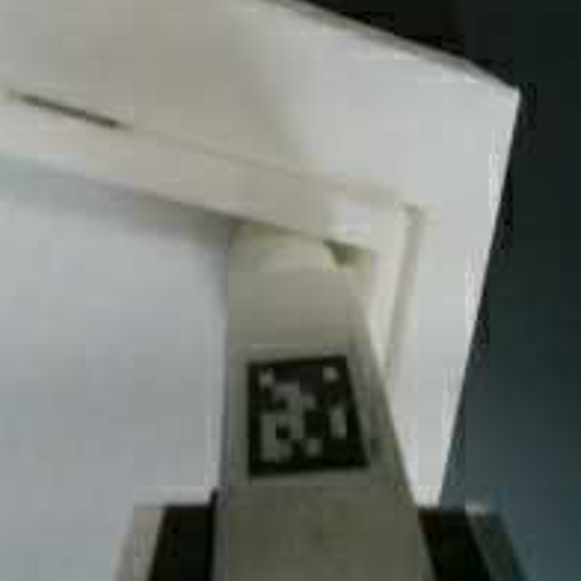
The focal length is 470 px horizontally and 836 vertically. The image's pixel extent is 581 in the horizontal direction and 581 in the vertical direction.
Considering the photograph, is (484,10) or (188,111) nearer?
(188,111)

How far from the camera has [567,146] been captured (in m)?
0.159

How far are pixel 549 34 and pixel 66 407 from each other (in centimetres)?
16.6

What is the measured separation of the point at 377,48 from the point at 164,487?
107mm

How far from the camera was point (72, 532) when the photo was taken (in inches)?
6.23

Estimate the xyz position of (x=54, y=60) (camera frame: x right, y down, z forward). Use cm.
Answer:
(-5.1, -2.8, 10.1)

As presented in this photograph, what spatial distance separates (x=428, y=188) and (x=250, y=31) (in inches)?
2.02

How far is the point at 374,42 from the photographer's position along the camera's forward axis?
0.368ft

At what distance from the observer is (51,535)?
0.516 feet

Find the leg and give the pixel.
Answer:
(306, 410)

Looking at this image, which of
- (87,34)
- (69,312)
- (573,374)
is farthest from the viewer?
(573,374)

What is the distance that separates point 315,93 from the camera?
11.2cm

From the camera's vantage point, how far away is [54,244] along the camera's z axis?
136 mm

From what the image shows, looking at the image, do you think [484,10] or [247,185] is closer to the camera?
[247,185]

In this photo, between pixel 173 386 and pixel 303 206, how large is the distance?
62 mm

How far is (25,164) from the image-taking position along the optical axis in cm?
12.9

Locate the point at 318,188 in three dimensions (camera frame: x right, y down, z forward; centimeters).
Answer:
(0.7, -1.5, 11.8)

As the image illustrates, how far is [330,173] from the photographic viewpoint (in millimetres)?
118
